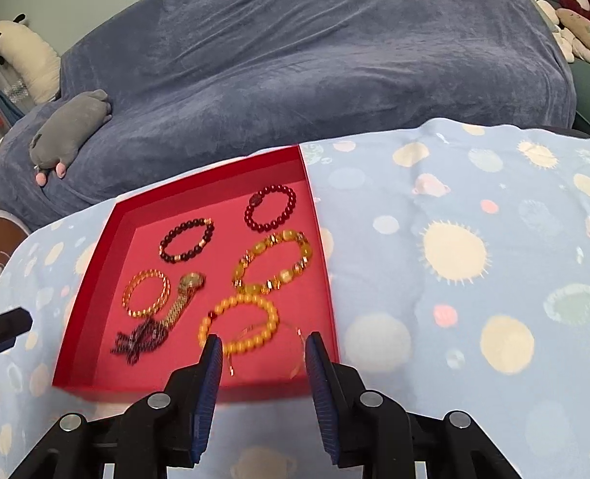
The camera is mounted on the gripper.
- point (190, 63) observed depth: 98 centimetres.
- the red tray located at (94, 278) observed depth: 27 centimetres.
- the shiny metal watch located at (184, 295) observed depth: 26 centimetres.
